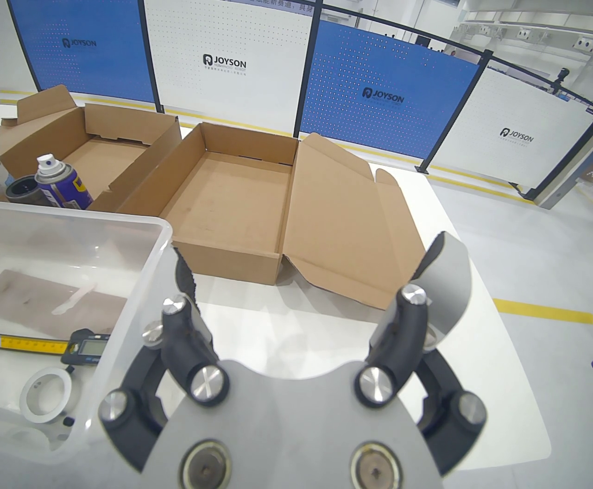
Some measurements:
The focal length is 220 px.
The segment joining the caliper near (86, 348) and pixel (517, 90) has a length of 3.02m.
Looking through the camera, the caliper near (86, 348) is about 0.21m away.
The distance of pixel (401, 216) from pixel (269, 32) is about 2.15m.
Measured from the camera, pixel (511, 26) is 1.92m away.
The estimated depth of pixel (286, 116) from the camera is 2.26m.
